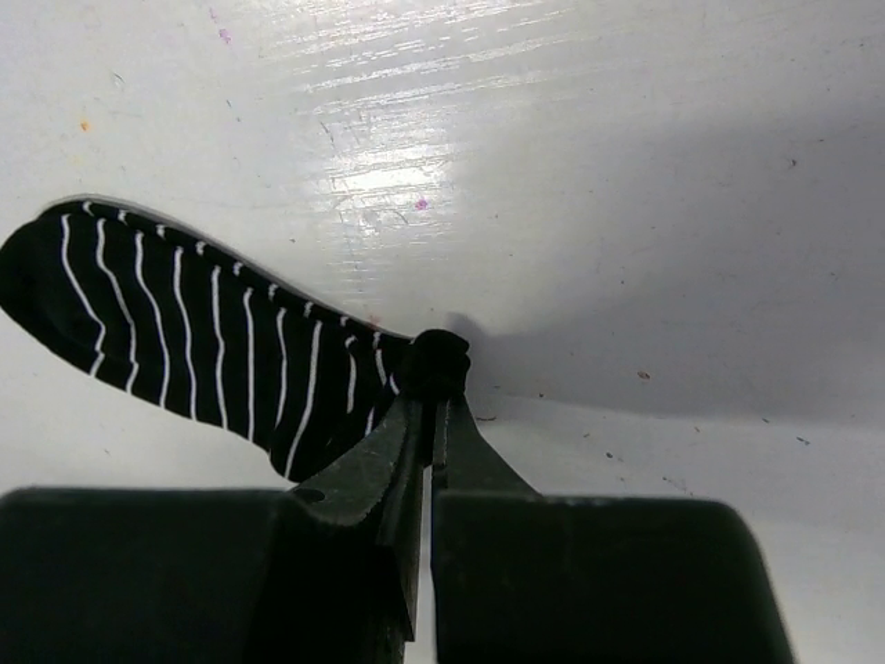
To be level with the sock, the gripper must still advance 3 centimeters.
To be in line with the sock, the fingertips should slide 9 centimeters to the left.
